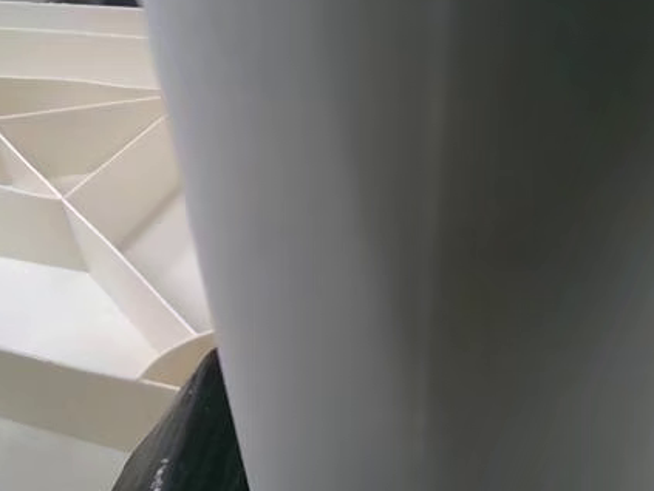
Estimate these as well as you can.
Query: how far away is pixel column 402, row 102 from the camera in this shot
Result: 4.3 cm
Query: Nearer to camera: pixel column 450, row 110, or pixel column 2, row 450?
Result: pixel column 450, row 110
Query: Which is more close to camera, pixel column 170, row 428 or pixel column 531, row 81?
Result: pixel column 531, row 81
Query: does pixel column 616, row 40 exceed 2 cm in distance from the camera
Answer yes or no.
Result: yes
